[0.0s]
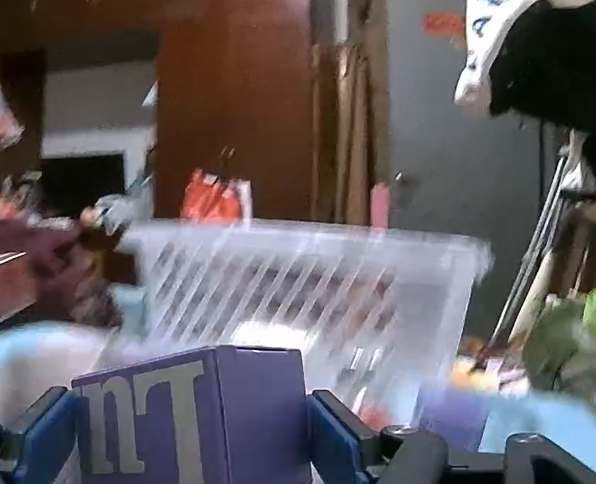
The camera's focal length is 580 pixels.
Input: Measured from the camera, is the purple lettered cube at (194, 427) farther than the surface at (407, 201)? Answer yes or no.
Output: no
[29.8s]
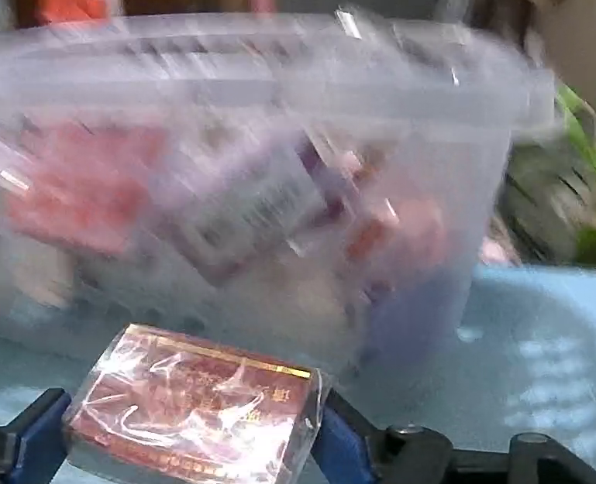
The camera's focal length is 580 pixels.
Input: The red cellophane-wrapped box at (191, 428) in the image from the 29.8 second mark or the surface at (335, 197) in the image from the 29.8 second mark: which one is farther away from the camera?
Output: the surface at (335, 197) in the image from the 29.8 second mark
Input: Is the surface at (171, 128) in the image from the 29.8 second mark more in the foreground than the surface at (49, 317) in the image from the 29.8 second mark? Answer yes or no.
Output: yes
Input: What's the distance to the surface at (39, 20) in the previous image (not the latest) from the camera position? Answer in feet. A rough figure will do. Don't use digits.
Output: nine feet
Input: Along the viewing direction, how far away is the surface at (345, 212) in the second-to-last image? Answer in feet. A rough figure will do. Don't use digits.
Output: nine feet
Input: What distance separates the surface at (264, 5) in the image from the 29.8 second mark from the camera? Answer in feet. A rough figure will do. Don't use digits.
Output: eight feet
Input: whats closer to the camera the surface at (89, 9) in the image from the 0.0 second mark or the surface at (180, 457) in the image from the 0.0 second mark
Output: the surface at (180, 457) in the image from the 0.0 second mark
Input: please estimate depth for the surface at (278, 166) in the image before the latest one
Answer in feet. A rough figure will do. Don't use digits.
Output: nine feet
